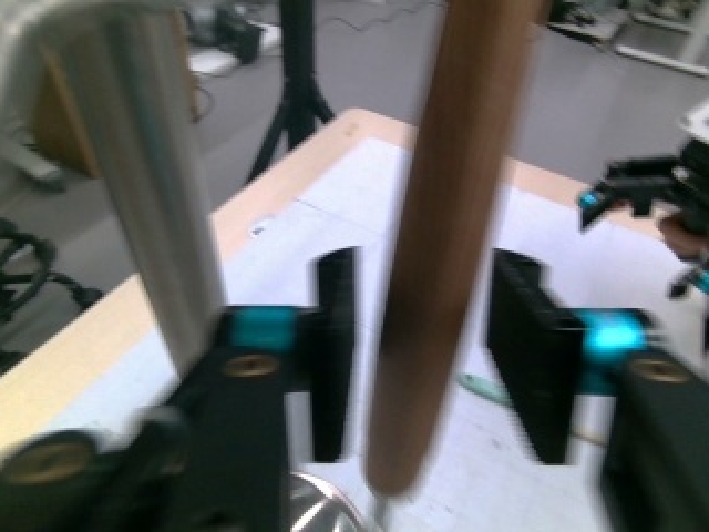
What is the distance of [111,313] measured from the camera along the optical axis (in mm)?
509

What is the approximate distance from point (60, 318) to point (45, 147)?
74.6cm

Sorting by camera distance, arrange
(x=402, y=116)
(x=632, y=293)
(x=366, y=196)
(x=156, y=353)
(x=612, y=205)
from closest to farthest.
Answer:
(x=612, y=205) < (x=156, y=353) < (x=632, y=293) < (x=366, y=196) < (x=402, y=116)

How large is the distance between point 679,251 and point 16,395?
0.61 meters

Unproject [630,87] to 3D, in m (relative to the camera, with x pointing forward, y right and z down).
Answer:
(2.367, 1.404, -0.908)

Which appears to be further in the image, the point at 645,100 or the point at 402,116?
the point at 645,100

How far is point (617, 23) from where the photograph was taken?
9.237 ft

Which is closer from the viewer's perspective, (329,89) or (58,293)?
(58,293)

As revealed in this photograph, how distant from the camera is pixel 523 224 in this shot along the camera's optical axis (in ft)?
2.04

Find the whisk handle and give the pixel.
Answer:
(439, 222)

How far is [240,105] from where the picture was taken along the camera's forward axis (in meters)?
2.07

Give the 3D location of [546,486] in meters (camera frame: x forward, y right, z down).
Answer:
(0.389, 0.159, 0.183)

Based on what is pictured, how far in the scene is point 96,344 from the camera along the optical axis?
478 mm

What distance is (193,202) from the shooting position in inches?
3.96

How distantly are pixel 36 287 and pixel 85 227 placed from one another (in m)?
0.38

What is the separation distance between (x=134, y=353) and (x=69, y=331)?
0.09 m

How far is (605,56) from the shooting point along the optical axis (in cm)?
262.0

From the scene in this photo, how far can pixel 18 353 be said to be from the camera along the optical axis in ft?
3.78
